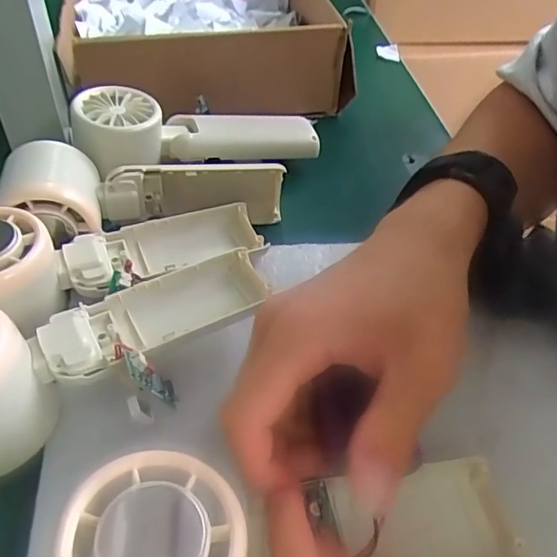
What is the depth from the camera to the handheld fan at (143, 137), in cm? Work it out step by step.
Opposite edges: (73, 142), (308, 119)
Actual span parallel to the image plane ≈ 16.0 cm
Span in pixels = √((308 - 73)² + (142 - 119)²) = 236 px
Focal length ≈ 540 px
Depth = focal length · actual span / span in pixels = 540 · 16.0 / 236 = 36.6 cm
